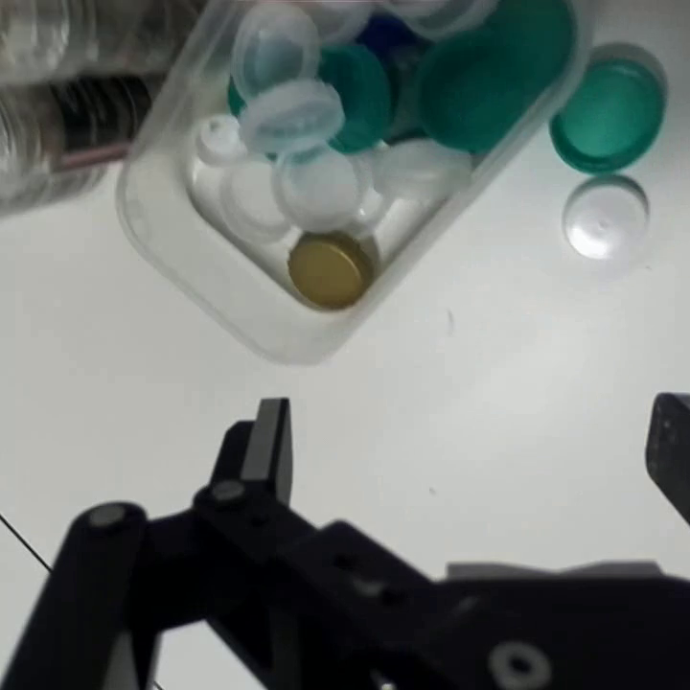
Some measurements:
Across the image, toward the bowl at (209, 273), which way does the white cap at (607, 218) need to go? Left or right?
left

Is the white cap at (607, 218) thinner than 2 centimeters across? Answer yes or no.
no

